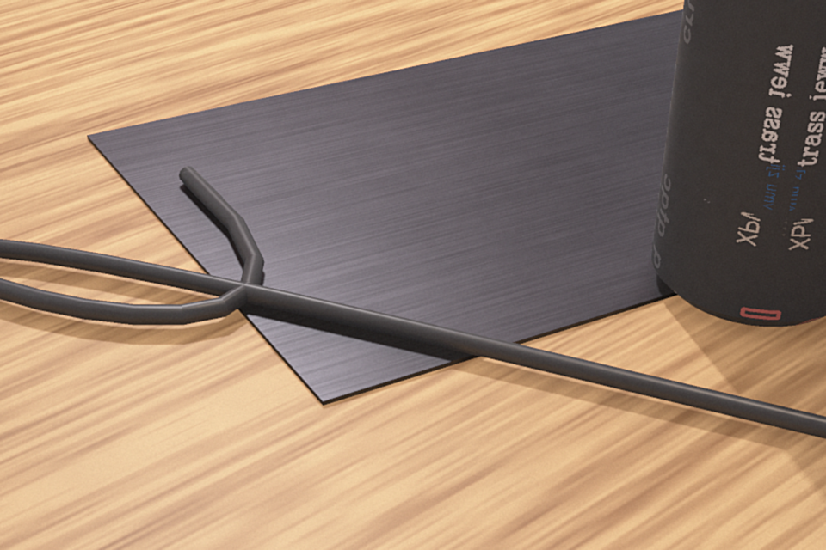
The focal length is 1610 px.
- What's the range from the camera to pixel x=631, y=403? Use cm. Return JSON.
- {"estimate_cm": 50.7}
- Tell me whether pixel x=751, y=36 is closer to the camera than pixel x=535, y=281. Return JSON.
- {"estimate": true}
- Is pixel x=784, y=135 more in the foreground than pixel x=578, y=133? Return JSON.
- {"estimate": true}
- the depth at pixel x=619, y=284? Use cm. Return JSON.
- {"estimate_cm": 56.5}
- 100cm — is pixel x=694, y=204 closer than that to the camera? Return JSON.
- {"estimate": true}
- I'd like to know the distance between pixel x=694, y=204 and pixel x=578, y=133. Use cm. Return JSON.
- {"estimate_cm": 14.2}
